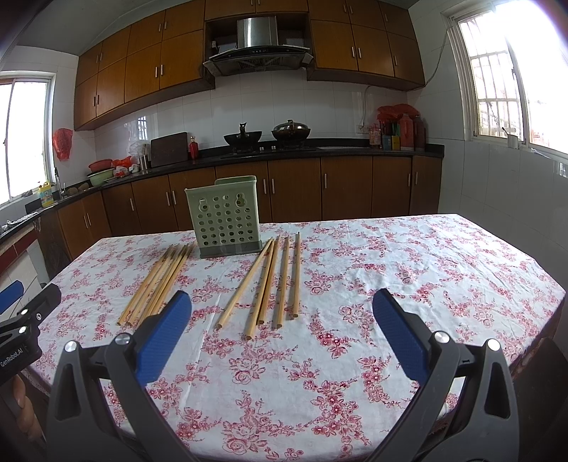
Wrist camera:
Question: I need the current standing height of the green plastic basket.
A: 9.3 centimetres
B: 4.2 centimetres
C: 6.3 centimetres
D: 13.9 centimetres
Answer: D

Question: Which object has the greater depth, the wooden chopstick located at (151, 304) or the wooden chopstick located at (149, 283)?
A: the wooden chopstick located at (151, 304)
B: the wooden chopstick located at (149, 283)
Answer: B

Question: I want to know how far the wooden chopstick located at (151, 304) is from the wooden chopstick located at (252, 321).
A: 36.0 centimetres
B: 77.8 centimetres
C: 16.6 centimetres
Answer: C

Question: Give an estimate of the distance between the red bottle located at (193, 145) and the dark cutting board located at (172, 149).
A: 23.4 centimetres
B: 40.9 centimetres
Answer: A

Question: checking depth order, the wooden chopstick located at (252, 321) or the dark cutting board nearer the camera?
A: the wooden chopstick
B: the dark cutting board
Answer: A

